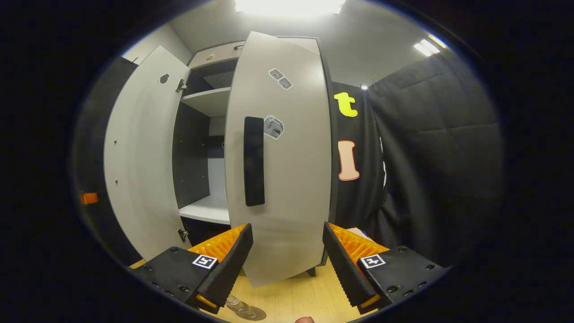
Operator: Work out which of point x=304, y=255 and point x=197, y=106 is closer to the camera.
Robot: point x=304, y=255
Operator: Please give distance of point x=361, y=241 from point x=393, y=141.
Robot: 103.2cm
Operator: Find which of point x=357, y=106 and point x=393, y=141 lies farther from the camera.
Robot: point x=357, y=106
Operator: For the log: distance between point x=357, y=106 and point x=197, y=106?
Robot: 114.8cm
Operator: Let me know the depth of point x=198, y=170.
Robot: 53.8cm
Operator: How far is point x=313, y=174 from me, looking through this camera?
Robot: 33.2cm
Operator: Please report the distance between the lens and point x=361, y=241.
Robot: 9.2cm
